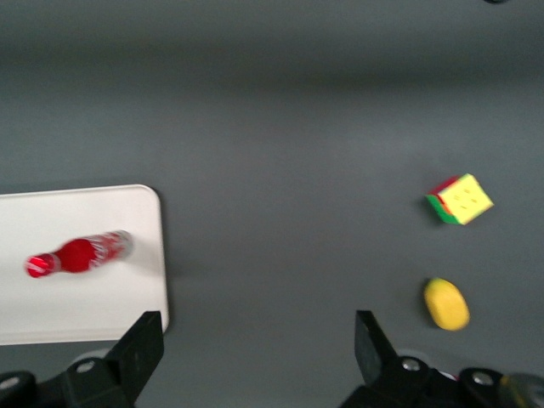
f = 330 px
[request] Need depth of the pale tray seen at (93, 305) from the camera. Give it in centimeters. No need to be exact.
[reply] About 58 cm
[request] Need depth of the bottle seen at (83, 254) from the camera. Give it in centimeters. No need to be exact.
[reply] About 44 cm
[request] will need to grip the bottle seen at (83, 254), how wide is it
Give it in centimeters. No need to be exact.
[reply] About 5 cm
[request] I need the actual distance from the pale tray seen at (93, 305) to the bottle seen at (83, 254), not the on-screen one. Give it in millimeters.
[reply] About 183 mm
